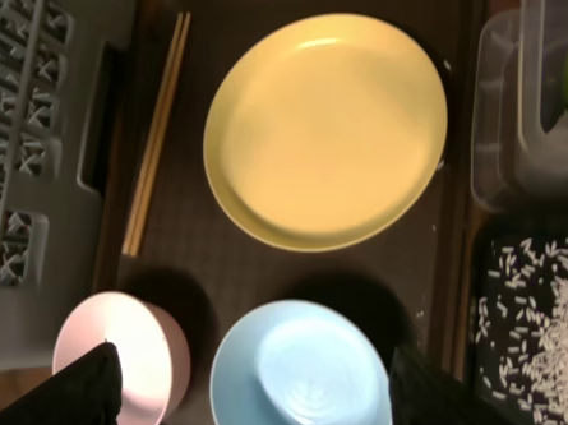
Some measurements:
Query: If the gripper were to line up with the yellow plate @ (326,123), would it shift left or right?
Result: Right.
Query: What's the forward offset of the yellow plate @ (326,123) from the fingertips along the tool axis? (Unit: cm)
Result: Approximately 25.7 centimetres.
